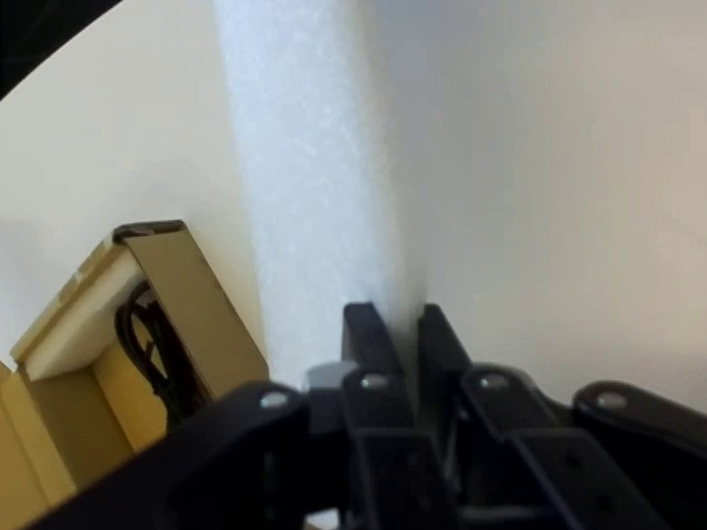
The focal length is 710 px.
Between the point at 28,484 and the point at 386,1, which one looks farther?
the point at 28,484

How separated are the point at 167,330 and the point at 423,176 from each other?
5.97 inches

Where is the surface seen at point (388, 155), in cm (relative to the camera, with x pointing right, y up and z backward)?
(0.7, 2.4, -15.9)

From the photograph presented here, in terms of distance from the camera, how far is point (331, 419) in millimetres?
124

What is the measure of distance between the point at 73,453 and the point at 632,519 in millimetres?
326

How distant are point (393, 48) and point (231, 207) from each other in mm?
107

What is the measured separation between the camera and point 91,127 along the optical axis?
38.5cm

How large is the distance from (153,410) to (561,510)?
1.052ft

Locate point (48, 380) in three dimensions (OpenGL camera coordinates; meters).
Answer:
(-0.170, -0.065, -0.379)

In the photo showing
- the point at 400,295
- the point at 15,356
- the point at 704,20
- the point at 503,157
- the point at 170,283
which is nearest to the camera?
the point at 400,295

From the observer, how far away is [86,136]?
388mm

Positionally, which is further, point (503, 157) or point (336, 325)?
point (503, 157)

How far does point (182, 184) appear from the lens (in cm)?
35.3

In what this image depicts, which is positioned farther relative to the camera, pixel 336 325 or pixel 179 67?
pixel 179 67

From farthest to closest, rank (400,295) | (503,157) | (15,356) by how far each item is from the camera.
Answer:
(15,356)
(503,157)
(400,295)

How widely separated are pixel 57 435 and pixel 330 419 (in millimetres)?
282

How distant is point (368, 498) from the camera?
9.1 centimetres

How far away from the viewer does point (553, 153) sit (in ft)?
0.847

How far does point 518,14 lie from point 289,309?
144mm

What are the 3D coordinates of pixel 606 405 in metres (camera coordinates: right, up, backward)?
(0.042, -0.023, -0.124)

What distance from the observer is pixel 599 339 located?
25.7 cm

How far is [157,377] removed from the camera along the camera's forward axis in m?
0.347

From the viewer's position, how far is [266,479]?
0.384 ft
